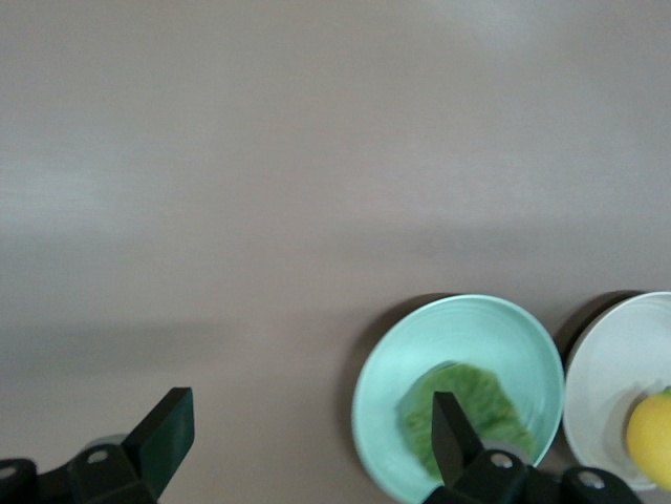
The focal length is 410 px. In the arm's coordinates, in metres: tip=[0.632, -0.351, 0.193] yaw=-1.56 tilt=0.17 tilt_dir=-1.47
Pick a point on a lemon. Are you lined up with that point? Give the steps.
Lemon: pixel (651, 439)
Spot straight below the gripper: (289, 313)
Error right in the picture ≈ 0.317 m
Error up in the picture ≈ -0.122 m
Picture right, in the arm's axes = (cos(yaw), sin(yaw)) = (cos(-1.56), sin(-1.56)) = (0.011, -1.000)
Picture up, in the arm's axes = (-sin(yaw), cos(yaw)) = (1.000, 0.011)
Move = error right × picture right + error up × picture up = 0.317 × (0.011, -1.000) + (-0.122) × (1.000, 0.011) = (-0.119, -0.318) m
Target = tip + move = (0.632, -0.351) + (-0.119, -0.318) = (0.513, -0.669) m
Distance to move = √((-0.119)² + (-0.318)²) = 0.340 m
Lined up (within 0.02 m)? 0.340 ≥ 0.02, so no
